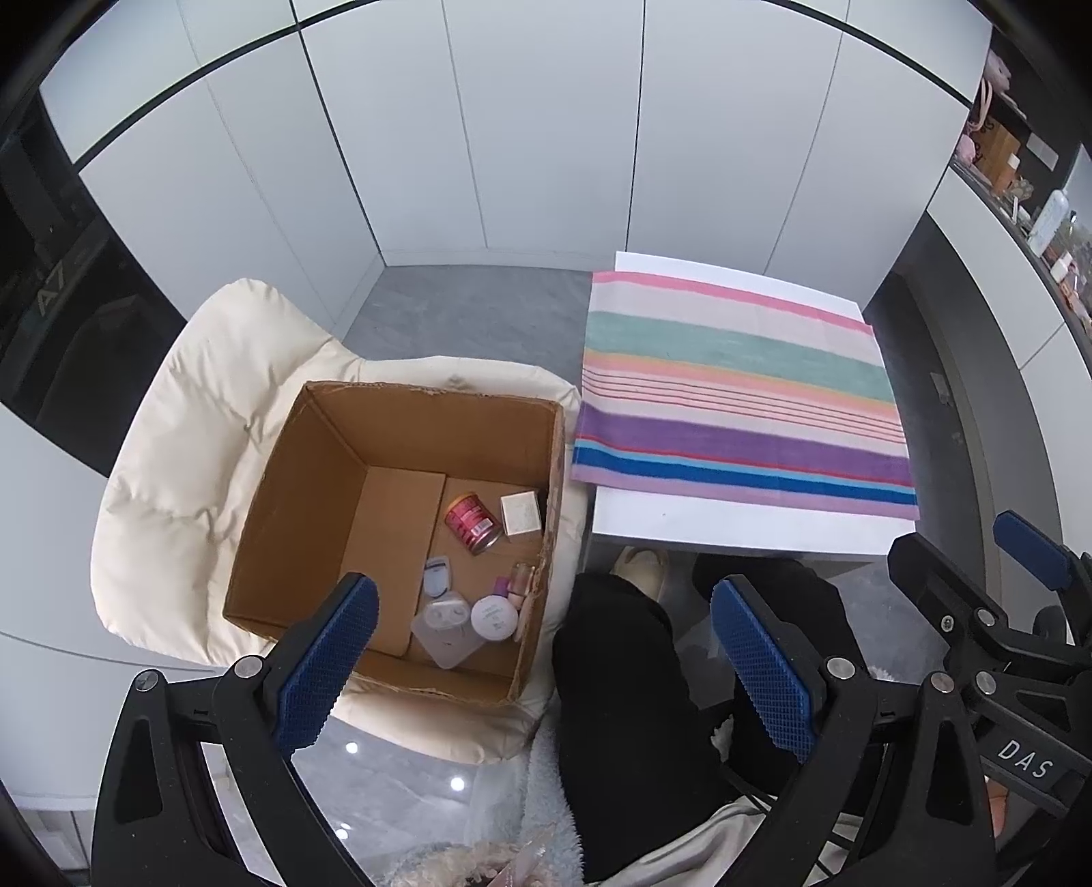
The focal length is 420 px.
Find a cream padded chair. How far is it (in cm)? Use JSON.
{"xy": [185, 437], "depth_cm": 38.3}
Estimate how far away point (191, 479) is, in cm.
39.1
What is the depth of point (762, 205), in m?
0.92
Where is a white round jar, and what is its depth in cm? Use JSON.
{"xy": [493, 618], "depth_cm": 47.1}
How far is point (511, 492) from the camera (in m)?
0.58
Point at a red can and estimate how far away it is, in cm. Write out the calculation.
Pixel: (471, 522)
Edge pixels: (453, 500), (491, 545)
Span in the image = √((491 − 453)² + (545 − 500)²) = 59 px
Actual span ≈ 7.3 cm
Distance from the camera = focal length × actual span ÷ span in the image = 420 × 7.3 ÷ 59 = 52.0 cm
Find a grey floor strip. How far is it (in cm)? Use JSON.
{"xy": [465, 314], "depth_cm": 127.5}
